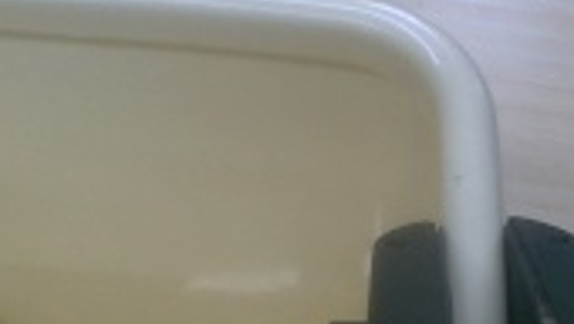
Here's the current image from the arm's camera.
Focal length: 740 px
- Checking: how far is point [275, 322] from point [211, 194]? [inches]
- 2.5 inches
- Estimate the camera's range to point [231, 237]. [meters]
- 0.201 meters
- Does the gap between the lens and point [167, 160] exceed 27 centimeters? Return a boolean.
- false
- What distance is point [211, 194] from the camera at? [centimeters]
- 18.7 centimeters
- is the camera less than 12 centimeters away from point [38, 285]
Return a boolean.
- false
